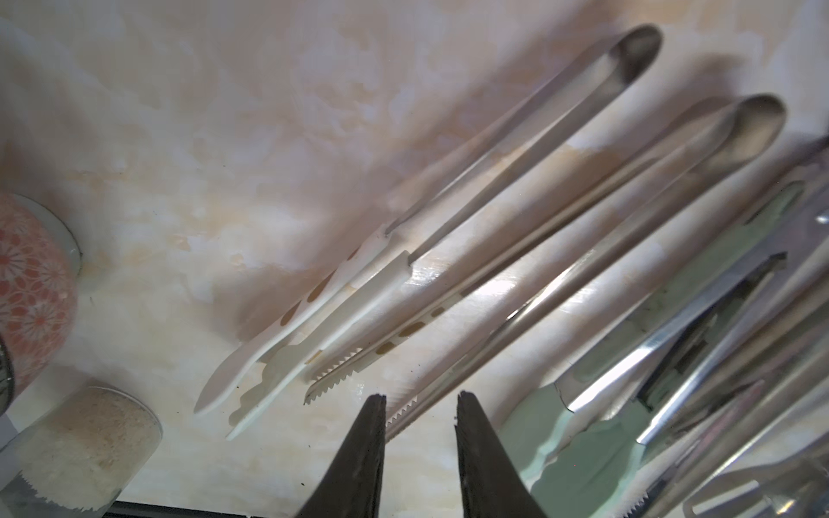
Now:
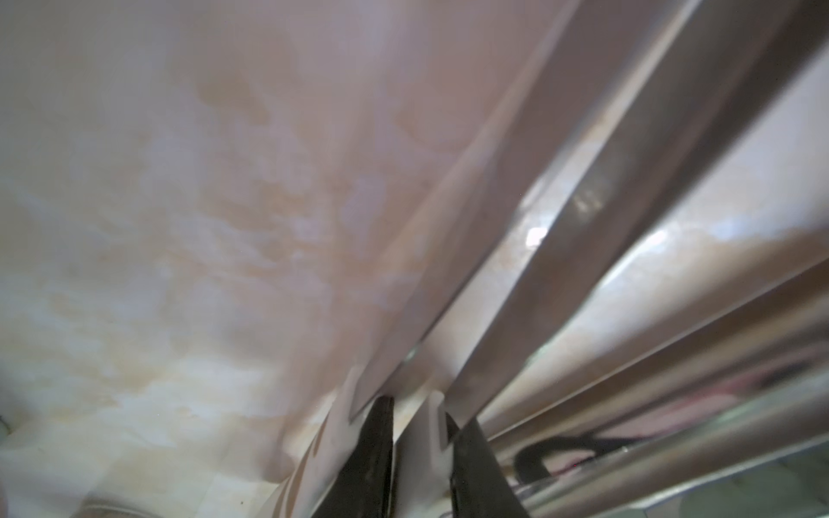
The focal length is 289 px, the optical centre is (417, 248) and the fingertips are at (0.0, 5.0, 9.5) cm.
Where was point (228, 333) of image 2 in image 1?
[301, 183]
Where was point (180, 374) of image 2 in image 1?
[251, 219]
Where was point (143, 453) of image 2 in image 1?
[178, 309]
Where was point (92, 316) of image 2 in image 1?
[214, 160]
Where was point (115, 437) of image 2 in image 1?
[166, 284]
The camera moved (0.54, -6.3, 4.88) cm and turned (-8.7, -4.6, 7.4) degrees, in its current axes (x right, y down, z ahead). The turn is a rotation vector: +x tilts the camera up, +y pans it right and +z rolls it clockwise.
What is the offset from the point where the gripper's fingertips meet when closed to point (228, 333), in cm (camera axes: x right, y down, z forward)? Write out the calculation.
Same point in image 1: (301, 183)
Lens distortion: small
Corrected for the turn = (301, 183) rotated by (8.7, 4.6, -7.4) degrees = (313, 152)
Shift in y = 152 - 333 = -181 px
Pixels from centre = 152 - 248 = -96 px
Depth = (focal length * move down - pixels from centre * move ahead) / shift = (289 * (-6.3) - (-96) * 4.88) / (-181) = (-1820.7 - (-468.48)) / (-181) = -1352.22 / (-181) = 7.5 cm
Right of the camera ≈ -4.9 cm
Down from the camera ≈ 2.0 cm
Offset = (right, down, depth) - fingertips = (-4.9, 2.0, 7.5) - (0.0, 5.0, 9.5) = (-4.9, -3.0, -2.0) cm
Would closing now pinch that exact spot? no
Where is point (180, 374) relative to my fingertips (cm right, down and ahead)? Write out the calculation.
Same point in image 1: (251, 219)
Lens distortion: small
Corrected for the turn = (251, 219) rotated by (8.7, 4.6, -7.4) degrees = (272, 196)
Shift in y = 196 - 374 = -178 px
Pixels from centre = 196 - 248 = -52 px
Depth = (focal length * move down - pixels from centre * move ahead) / shift = (289 * (-6.3) - (-52) * 4.88) / (-178) = (-1820.7 - (-253.76)) / (-178) = -1566.94 / (-178) = 8.8 cm
Right of the camera ≈ -7.3 cm
Down from the camera ≈ 3.6 cm
Offset = (right, down, depth) - fingertips = (-7.3, 3.6, 8.8) - (0.0, 5.0, 9.5) = (-7.3, -1.4, -0.7) cm
Would closing now pinch that exact spot? no
